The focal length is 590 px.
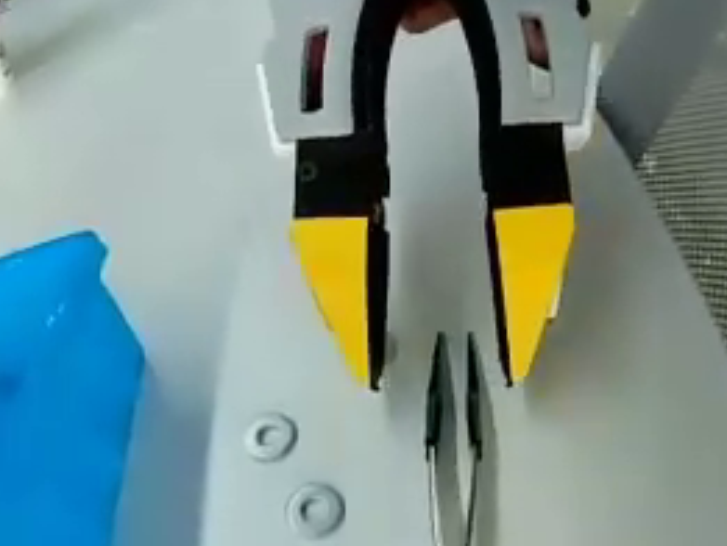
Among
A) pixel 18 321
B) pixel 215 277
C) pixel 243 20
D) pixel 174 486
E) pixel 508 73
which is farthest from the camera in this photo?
pixel 243 20

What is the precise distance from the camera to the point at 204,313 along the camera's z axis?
0.704ft

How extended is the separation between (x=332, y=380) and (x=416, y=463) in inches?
1.58

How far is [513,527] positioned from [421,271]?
0.100m

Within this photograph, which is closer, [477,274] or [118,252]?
[477,274]

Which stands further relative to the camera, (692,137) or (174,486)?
(692,137)

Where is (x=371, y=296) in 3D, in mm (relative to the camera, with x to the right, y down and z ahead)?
(2, 6, 153)

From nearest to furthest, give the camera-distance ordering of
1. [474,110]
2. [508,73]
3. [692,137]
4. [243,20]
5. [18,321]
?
[508,73], [18,321], [692,137], [474,110], [243,20]

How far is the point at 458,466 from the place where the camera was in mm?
154

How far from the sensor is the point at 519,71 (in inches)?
5.64

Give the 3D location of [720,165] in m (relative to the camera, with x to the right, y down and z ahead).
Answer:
(0.160, -0.059, 0.236)

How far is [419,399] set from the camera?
0.563ft

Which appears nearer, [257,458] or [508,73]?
[508,73]

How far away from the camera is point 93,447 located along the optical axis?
0.155 meters

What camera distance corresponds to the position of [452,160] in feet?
0.858

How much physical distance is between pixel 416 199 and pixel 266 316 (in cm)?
8.0

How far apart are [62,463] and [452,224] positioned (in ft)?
0.529

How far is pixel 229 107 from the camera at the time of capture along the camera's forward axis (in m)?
0.342

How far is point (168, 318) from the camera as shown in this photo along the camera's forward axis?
217 mm

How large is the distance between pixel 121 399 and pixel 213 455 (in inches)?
1.50

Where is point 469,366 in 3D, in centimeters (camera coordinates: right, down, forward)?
(3.3, 2.8, 17.8)

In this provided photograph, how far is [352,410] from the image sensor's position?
6.80 inches

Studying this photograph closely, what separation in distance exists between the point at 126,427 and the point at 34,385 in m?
0.051
